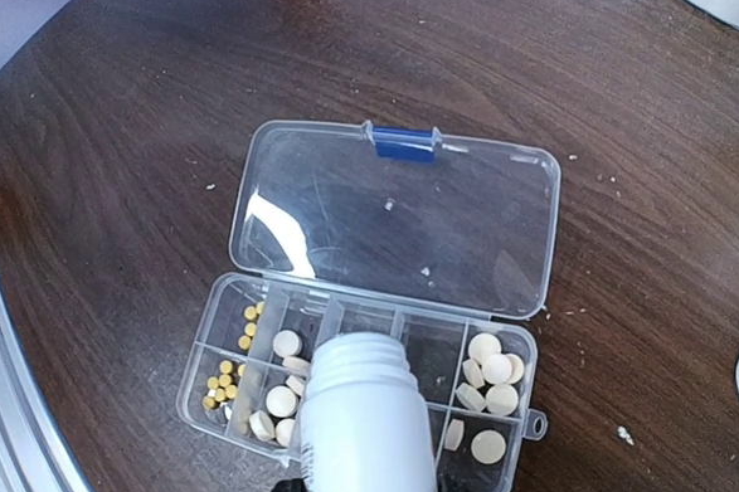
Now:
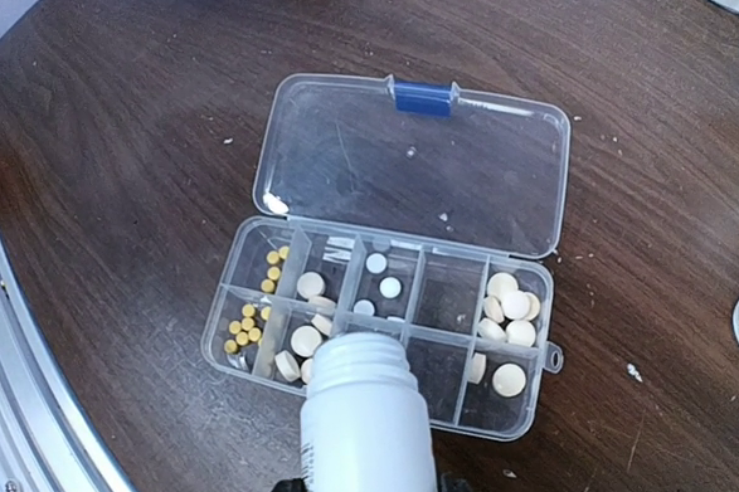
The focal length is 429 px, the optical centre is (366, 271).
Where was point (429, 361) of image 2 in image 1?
hidden
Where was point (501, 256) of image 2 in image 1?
[482, 318]
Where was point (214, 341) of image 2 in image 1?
[192, 397]
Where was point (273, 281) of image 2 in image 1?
[250, 338]
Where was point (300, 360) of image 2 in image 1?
[275, 420]
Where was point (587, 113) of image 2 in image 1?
[583, 151]
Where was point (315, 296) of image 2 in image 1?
[290, 356]
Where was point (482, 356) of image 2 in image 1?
[460, 422]
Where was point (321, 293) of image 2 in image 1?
[296, 353]
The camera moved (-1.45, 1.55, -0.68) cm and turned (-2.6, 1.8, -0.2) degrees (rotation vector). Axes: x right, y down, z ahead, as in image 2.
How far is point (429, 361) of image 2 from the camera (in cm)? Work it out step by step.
Same point in image 1: hidden, so can't triangulate
Depth: about 15.5 cm
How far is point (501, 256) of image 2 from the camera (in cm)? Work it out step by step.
Same point in image 1: (482, 318)
Lens distortion: small
Without the rotation = (482, 318) rotated by (2.6, -1.8, 0.2) degrees = (467, 298)
Shift in y = 298 - 256 = 42 px
Pixels from centre = 298 - 271 = 27 px
Depth = (focal length * move down - pixels from centre * move ahead) / shift = (429 * 1.55 - 27 * (-0.68)) / 42 = (664.95 - (-18.36)) / 42 = 683.31 / 42 = 16.3 cm
